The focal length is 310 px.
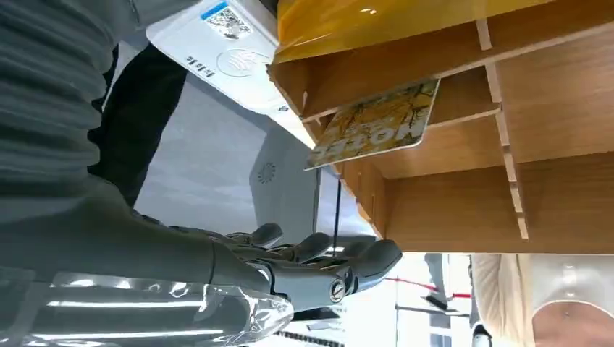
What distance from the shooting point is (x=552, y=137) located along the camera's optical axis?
0.639 feet

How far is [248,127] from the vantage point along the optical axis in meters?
2.029

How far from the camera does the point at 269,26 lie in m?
0.194

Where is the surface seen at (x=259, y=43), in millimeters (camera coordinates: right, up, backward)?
(-31, 87, -203)

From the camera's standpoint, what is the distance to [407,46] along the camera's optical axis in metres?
0.154

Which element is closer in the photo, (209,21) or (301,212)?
(209,21)

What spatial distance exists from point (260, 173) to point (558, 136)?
45.56 inches

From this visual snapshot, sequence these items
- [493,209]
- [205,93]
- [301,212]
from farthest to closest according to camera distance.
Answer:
[205,93]
[301,212]
[493,209]

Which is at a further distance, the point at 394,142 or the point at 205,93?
the point at 205,93

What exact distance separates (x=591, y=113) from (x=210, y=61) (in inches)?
9.50

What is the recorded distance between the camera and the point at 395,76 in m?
0.152

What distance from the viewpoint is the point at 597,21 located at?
0.109 metres

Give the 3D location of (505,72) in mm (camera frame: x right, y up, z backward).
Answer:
(110, 57, -172)

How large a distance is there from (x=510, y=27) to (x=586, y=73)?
0.240ft

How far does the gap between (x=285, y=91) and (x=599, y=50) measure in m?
0.157

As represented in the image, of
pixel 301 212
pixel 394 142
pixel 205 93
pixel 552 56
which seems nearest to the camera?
pixel 394 142

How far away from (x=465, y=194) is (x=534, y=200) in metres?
0.042

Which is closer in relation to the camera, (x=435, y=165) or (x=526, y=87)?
(x=526, y=87)

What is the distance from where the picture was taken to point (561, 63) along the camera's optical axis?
0.161 m

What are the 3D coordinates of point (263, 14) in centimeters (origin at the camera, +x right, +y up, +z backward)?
(-2.7, 9.8, -18.9)

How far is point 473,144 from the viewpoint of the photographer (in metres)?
0.218

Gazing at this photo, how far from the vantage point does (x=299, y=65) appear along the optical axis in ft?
0.612

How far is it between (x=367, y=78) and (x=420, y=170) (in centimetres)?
11.7
